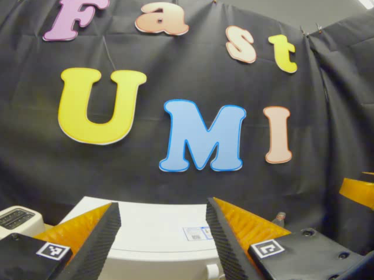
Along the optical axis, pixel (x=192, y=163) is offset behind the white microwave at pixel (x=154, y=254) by 44.9 cm.
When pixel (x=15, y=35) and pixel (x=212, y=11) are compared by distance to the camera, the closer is pixel (x=15, y=35).
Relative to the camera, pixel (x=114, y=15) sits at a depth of 64.6 cm.
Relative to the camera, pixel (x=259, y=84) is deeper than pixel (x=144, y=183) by 13.8 cm.
